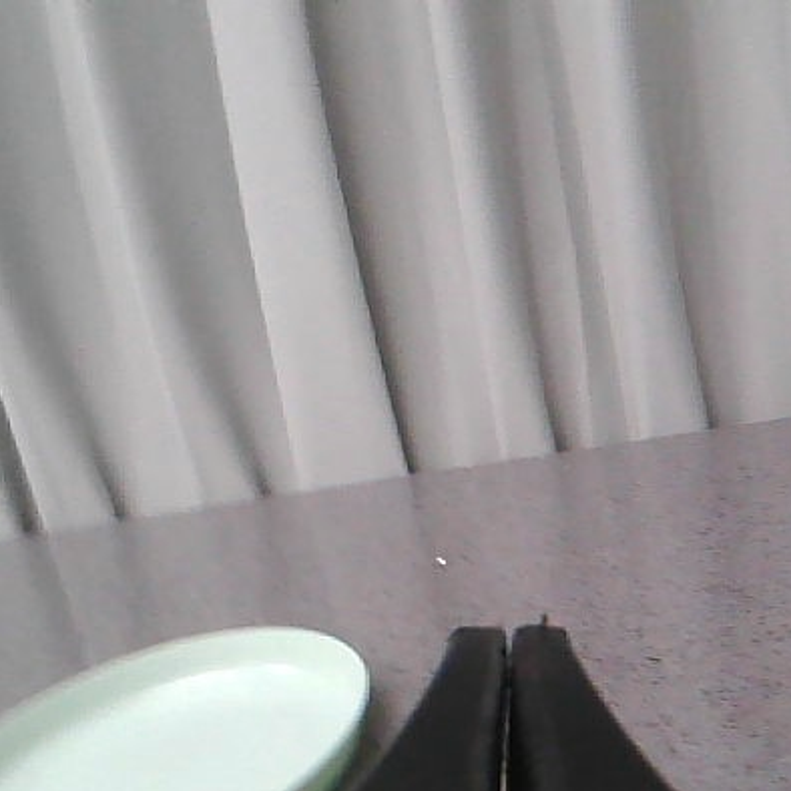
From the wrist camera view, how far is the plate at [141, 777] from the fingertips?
roughly 0.342 m

